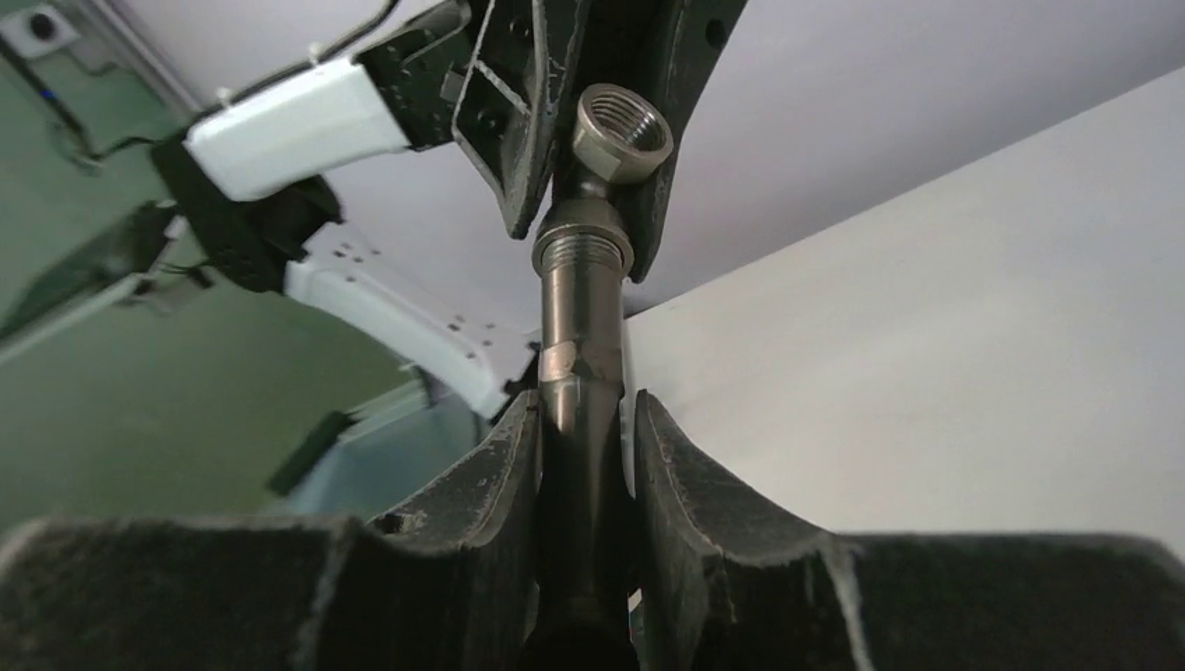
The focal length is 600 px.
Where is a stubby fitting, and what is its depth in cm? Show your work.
Location: (623, 143)
Edges: (580, 97), (653, 170)
Apparent size = √((653 − 580)² + (170 − 97)²) = 103 px
Physical size ≈ 2.5 cm
Depth = focal length × physical size / apparent size = 600 × 2.5 / 103 = 14.6 cm
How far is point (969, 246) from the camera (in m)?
0.57
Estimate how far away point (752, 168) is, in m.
0.73
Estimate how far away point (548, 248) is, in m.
0.15
